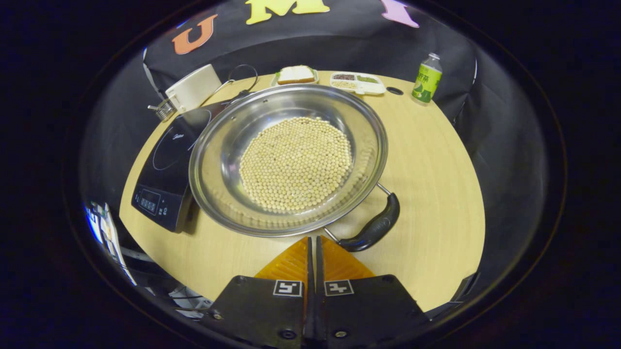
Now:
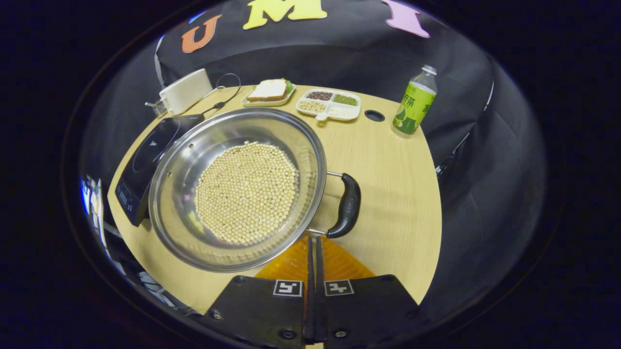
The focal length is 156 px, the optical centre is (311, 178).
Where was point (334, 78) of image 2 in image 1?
[345, 64]
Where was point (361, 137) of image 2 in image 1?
[393, 106]
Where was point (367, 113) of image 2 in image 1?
[388, 89]
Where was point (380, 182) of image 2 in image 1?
[424, 137]
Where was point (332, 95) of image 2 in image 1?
[354, 76]
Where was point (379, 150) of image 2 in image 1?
[412, 115]
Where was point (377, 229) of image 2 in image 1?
[437, 169]
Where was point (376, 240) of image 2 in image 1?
[440, 177]
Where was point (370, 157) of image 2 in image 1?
[409, 120]
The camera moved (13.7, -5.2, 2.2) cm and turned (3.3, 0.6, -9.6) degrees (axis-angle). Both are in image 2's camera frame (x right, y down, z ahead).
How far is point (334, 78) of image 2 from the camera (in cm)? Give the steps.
In image 1: (345, 64)
Lens distortion: too large to triangulate
Estimated depth ≈ 50.6 cm
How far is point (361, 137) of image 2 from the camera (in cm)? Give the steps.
In image 1: (393, 106)
Lens distortion: too large to triangulate
Estimated depth ≈ 31.0 cm
